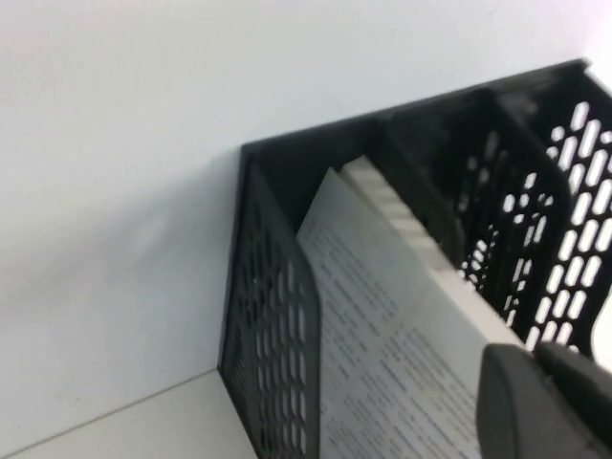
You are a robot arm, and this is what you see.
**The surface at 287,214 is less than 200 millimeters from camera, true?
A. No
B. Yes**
A

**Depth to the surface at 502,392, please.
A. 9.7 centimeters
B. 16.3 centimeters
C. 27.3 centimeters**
A

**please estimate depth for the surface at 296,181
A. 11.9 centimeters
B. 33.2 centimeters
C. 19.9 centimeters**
B

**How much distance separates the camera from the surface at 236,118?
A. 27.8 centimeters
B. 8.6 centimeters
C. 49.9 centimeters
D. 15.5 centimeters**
A

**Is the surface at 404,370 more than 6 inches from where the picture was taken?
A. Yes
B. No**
A

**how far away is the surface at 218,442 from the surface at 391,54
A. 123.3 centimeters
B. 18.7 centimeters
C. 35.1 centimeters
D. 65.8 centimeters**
C

